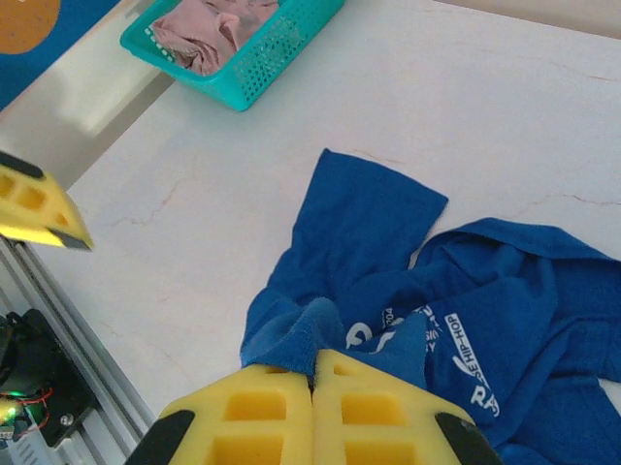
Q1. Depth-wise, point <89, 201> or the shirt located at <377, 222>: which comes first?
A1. the shirt located at <377, 222>

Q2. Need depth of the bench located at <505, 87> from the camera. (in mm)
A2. 484 mm

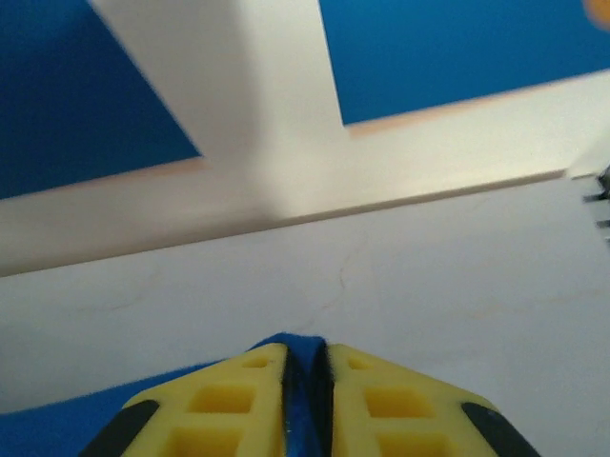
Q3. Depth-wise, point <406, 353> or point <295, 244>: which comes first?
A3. point <406, 353>

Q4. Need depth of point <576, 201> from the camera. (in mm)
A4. 361 mm

